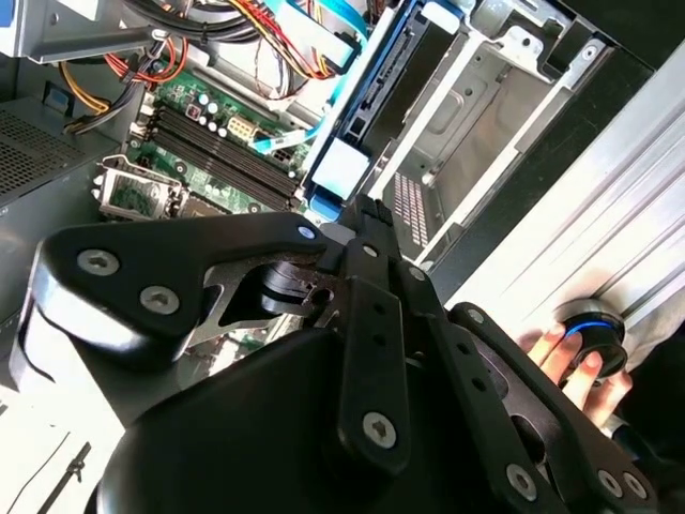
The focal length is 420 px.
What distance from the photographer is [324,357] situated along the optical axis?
0.273 feet

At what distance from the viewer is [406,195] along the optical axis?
0.32 meters

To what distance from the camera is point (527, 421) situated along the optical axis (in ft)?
0.33

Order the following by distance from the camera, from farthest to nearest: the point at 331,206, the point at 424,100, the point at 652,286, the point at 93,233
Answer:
the point at 652,286 > the point at 331,206 > the point at 424,100 > the point at 93,233

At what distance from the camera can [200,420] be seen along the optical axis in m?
0.06

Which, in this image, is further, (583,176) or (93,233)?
(583,176)

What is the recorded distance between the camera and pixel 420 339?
0.10 meters

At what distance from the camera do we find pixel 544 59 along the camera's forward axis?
6.91 inches

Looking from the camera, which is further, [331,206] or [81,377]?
[331,206]

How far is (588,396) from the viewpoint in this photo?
44.3 centimetres

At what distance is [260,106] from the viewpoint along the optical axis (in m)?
0.36

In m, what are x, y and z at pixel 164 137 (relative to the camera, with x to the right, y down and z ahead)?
(-0.152, -0.101, 0.362)

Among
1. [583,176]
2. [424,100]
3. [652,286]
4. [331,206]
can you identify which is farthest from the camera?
[652,286]

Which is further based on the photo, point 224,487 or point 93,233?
point 93,233

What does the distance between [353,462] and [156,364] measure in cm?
3.6

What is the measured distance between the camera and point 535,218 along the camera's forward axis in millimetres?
390

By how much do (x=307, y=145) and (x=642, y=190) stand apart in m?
0.29

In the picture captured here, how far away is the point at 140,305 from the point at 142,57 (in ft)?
1.06

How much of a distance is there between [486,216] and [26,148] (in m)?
0.34

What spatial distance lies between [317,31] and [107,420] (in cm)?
14.9

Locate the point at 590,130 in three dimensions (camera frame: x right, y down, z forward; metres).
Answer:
(0.107, -0.054, 0.180)

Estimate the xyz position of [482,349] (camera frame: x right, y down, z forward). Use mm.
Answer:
(38, 26, 115)

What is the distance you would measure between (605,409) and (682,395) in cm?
33.0
